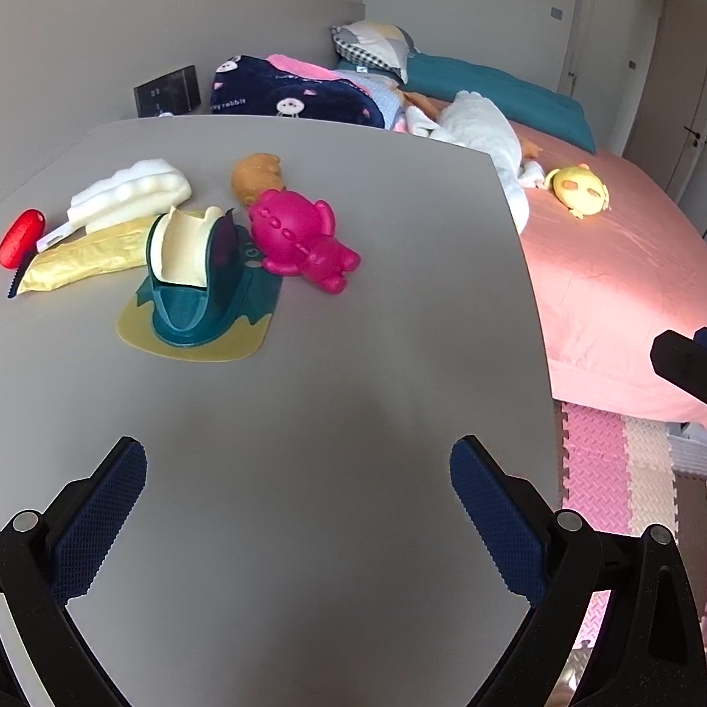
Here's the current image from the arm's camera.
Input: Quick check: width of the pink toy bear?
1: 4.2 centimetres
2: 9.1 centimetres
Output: 1: 4.2 centimetres
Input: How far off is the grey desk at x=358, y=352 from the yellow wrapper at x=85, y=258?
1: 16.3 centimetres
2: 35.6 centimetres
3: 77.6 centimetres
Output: 1: 16.3 centimetres
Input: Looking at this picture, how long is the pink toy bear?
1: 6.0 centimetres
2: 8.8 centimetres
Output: 1: 6.0 centimetres
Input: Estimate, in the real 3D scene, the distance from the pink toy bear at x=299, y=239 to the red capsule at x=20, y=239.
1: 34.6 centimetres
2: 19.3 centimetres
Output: 2: 19.3 centimetres
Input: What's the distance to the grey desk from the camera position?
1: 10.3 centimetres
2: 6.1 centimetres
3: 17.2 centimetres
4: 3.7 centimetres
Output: 3: 17.2 centimetres
